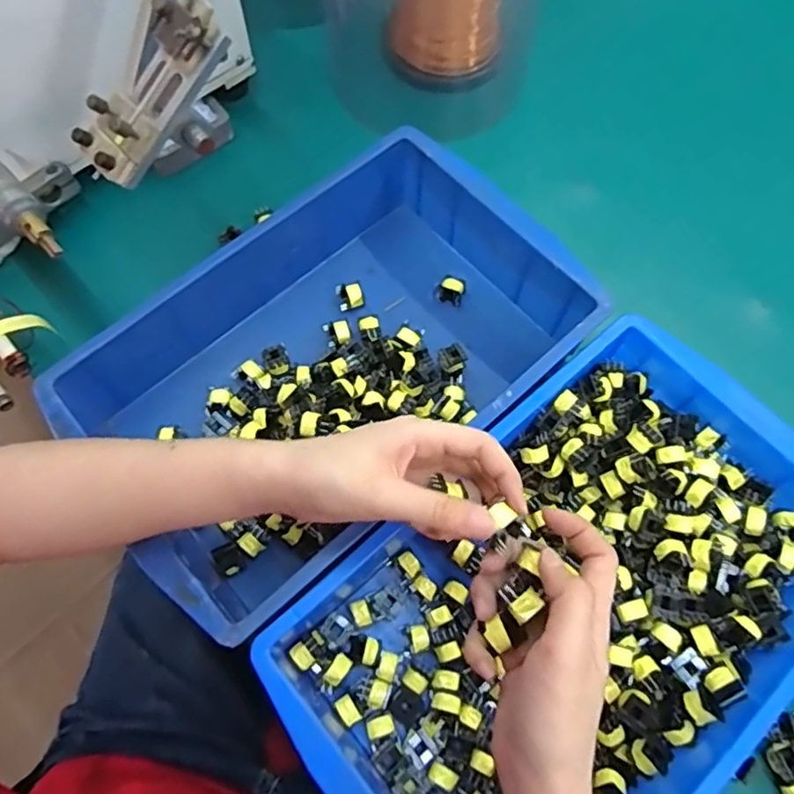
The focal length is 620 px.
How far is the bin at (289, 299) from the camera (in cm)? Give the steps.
Edge pixels: (135, 559), (531, 217)
True size ≈ 41.5 cm
Size in the image = √((531 - 135)² + (559 - 217)²) = 523 px
Distance from the camera = focal length · true size / size in the image = 620 · 41.5 / 523 = 49.2 cm
